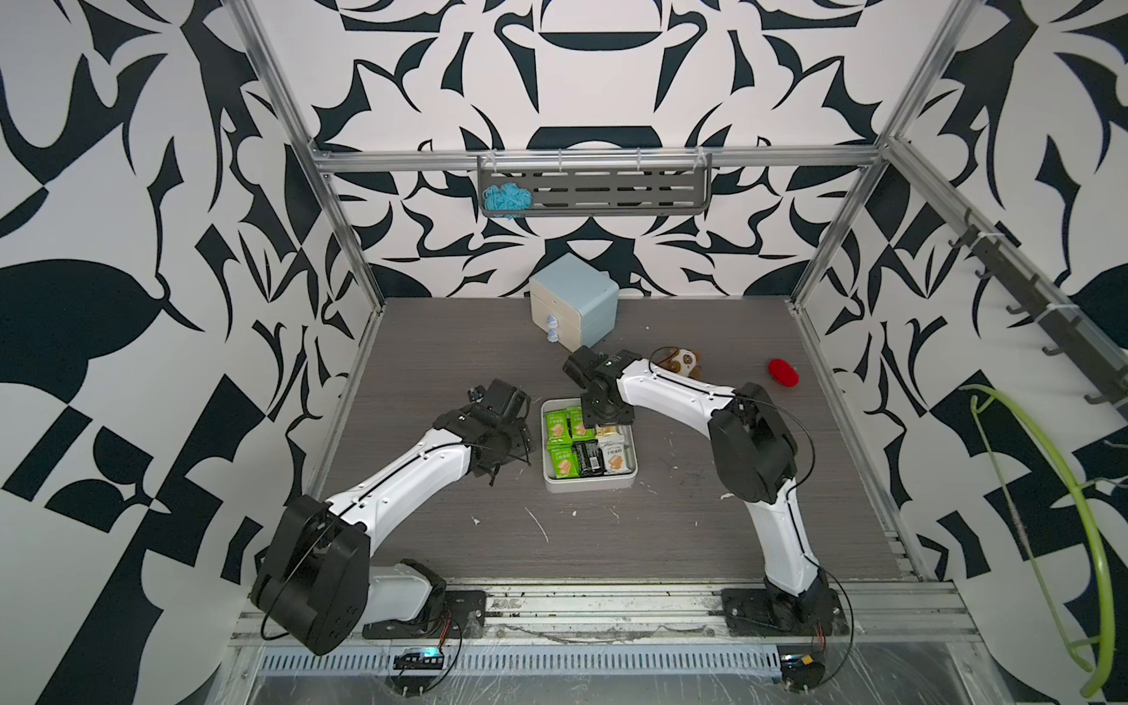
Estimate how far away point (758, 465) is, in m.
0.550
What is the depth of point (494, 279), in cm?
121.3
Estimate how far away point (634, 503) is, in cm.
87.9
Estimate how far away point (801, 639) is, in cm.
73.8
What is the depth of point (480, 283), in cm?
122.7
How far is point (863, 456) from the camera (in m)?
0.989
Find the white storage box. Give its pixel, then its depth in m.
(553, 483), 0.857 m
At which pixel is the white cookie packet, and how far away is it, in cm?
(611, 448), 91.5 cm
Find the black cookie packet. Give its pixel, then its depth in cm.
(588, 455), 90.4 cm
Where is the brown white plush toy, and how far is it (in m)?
(685, 362), 1.050 m
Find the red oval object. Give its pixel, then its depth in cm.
(785, 373), 107.2 cm
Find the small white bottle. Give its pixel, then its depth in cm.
(553, 322), 106.2 cm
